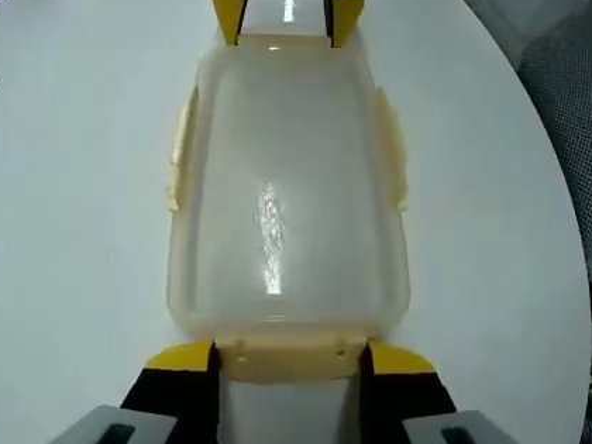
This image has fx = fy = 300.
Query: Which is the more distant of the point at (96, 76) and the point at (312, 186)?
Result: point at (96, 76)
Query: How far are the point at (183, 231) and the point at (236, 432) from each other? Use cm. Digits only.
Result: 9.9
Query: What is the distance between the camera and the point at (176, 254)? Use cm. Digits only.
Result: 13.4
Query: How far off is the point at (58, 300) from whoever took this picture? Use cm. Digits only.
Result: 12.7
Query: From the camera's point of view, is the point at (183, 231) more than 7 centimetres away? Answer yes or no.
Result: Yes.
Query: The point at (236, 432) — depth? Use cm. Digits only.
Result: 11.2
Query: Give the 3D distance separating the point at (58, 300) and the point at (176, 254). Use cm. Digits only.
Result: 8.5
